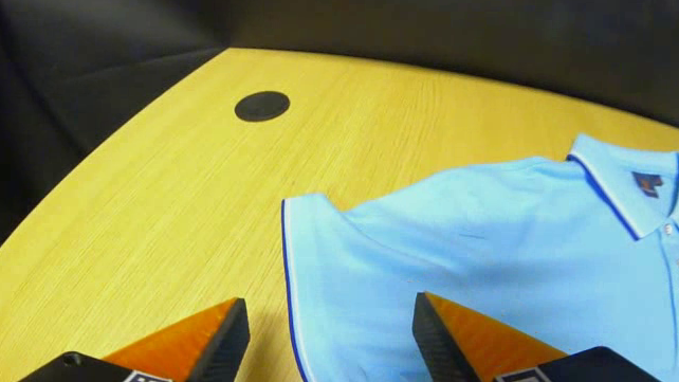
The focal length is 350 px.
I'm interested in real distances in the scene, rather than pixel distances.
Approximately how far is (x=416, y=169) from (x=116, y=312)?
0.21 meters

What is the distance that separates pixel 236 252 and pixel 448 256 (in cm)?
11.7

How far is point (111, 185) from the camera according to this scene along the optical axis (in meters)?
0.21

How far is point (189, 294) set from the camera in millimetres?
160

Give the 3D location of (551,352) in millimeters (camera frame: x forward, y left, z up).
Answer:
(84, -70, -63)

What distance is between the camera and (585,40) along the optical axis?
0.23 m

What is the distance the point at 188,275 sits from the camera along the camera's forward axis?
0.17 m

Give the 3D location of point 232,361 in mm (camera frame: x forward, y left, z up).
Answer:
(113, 41, -77)

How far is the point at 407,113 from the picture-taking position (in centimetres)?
26.5

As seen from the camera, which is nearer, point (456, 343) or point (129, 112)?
point (456, 343)

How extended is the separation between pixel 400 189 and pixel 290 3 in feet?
0.80

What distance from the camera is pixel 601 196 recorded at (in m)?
0.20

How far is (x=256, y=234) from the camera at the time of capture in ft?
0.62

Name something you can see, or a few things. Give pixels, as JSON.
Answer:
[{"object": "light blue polo shirt", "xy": [522, 251]}]

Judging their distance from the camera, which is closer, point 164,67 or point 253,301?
point 253,301

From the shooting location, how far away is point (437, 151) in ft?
0.77

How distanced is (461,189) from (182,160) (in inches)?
7.82

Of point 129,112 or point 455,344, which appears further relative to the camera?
point 129,112
